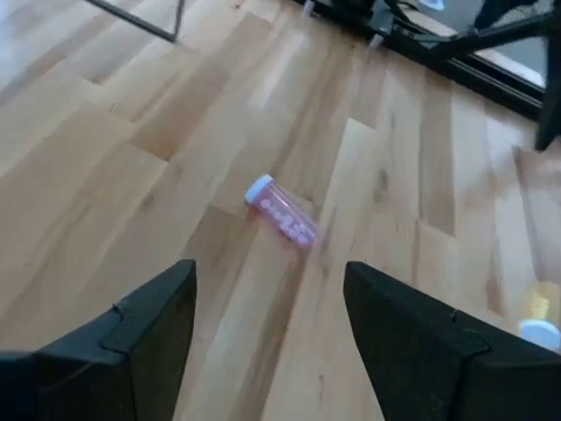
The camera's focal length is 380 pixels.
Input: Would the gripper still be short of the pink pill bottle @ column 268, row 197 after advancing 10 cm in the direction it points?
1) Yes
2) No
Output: 1
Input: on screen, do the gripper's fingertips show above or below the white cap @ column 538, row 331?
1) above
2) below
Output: 1
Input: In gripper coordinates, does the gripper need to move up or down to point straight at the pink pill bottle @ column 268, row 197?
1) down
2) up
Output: 1
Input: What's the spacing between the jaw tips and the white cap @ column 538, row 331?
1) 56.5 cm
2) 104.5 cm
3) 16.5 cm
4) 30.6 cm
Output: 4
